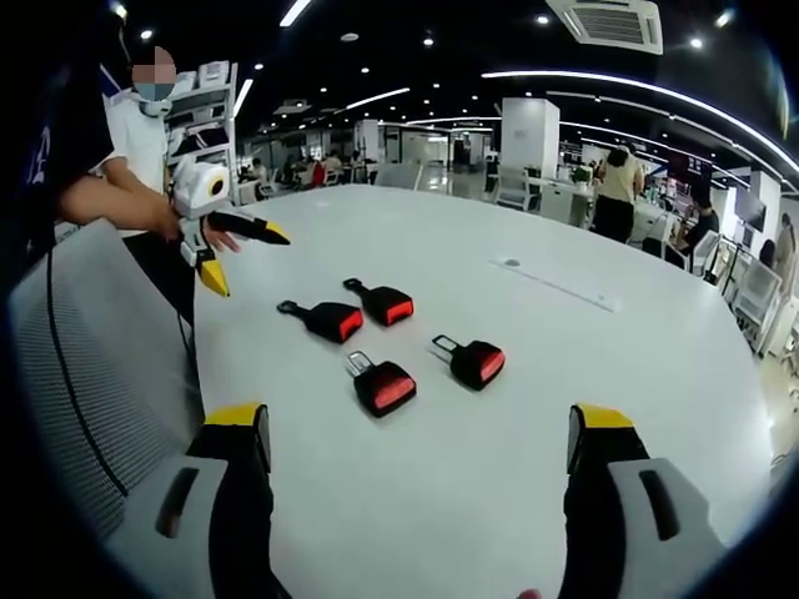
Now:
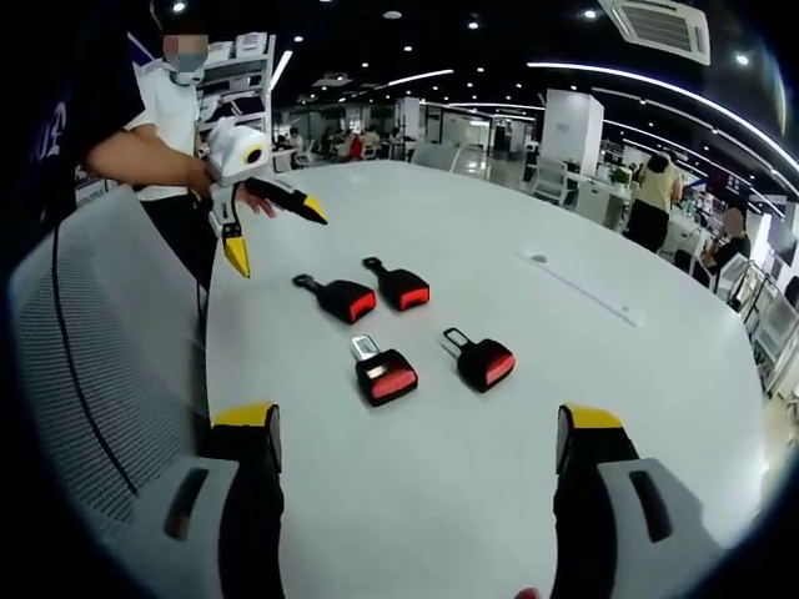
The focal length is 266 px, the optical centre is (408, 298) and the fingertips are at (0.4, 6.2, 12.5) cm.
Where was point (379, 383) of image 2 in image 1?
[380, 395]
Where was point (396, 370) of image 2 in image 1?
[394, 379]
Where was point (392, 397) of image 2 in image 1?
[394, 406]
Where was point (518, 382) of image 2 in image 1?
[511, 377]
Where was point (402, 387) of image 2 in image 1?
[402, 395]
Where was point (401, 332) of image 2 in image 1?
[390, 345]
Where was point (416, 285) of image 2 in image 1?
[399, 299]
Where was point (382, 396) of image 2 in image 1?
[384, 406]
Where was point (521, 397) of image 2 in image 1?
[516, 391]
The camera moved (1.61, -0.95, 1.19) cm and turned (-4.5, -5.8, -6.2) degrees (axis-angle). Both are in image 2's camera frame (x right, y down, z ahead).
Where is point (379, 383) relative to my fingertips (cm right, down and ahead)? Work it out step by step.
Same point in image 1: (380, 395)
Lens distortion: small
With the camera's turn undone = (380, 395) rotated by (4.5, 5.8, 6.2) degrees = (398, 369)
Disparity in x = 398 - 379 = 19 px
Pixels from centre = 398 - 408 = -10 px
Depth = (focal length * move right - pixels from centre * move ahead) / disparity = (266 * 1.61 - (-10) * 1.19) / 19 = (428.26 - (-11.9)) / 19 = 440.16 / 19 = 23.2 cm
Right of the camera ~ -2.7 cm
Down from the camera ~ 7.8 cm
From the fingertips = (right, down, depth) - fingertips = (-2.7, 7.8, 23.2) - (0.4, 6.2, 12.5) = (-3.1, 1.6, 10.7) cm
Between the fingers? no
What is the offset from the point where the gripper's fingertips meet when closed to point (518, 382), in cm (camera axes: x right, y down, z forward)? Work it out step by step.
Same point in image 1: (511, 377)
Lens distortion: too large to triangulate
Estimated depth ~ 26.6 cm
Right of the camera ~ 12.2 cm
Down from the camera ~ 9.4 cm
From the fingertips = (right, down, depth) - fingertips = (12.2, 9.4, 26.6) - (0.4, 6.2, 12.5) = (11.8, 3.2, 14.1) cm
Between the fingers? no
